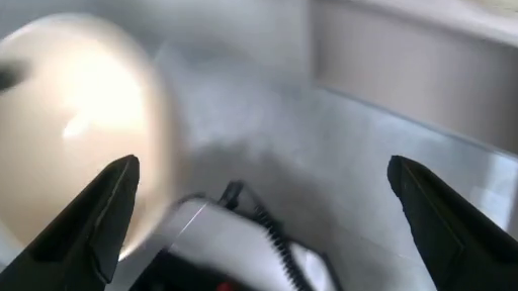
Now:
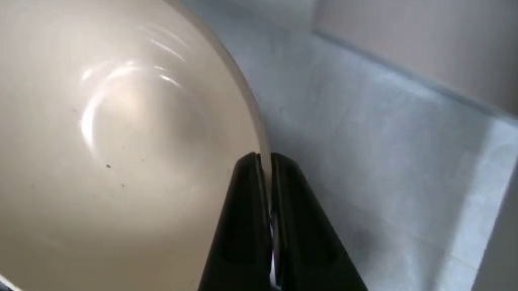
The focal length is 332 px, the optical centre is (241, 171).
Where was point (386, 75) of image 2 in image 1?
[389, 119]
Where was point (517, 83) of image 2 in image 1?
[504, 122]
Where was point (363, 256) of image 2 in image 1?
[378, 289]
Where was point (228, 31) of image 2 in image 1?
[245, 88]
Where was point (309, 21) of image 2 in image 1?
[310, 78]
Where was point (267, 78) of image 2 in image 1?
[281, 126]
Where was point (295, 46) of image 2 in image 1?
[305, 98]
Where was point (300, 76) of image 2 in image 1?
[311, 123]
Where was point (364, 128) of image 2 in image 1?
[372, 167]
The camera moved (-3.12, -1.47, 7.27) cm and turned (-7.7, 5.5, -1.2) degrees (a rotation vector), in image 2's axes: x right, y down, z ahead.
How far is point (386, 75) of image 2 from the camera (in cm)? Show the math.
Match in image 1: (389, 119)
Lens distortion: small
Corrected for the turn = (389, 119) rotated by (7.7, -5.5, 1.2) degrees = (357, 78)
Disparity in x = 357 − 386 = -29 px
Pixels from centre = 357 − 241 = 116 px
Depth = (focal length × move right − pixels from centre × move ahead) / disparity = (332 × (-3.12) − 116 × 7.27) / (-29) = (-1035.84 − 843.32) / (-29) = -1879.16 / (-29) = 64.8 cm
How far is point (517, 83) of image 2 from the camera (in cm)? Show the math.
Match in image 1: (504, 122)
Lens distortion: small
Corrected for the turn = (504, 122) rotated by (7.7, -5.5, 1.2) degrees = (463, 85)
Disparity in x = 463 − 517 = -54 px
Pixels from centre = 463 − 241 = 222 px
Depth = (focal length × move right − pixels from centre × move ahead) / disparity = (332 × (-3.12) − 222 × 7.27) / (-54) = (-1035.84 − 1613.94) / (-54) = -2649.78 / (-54) = 49.1 cm
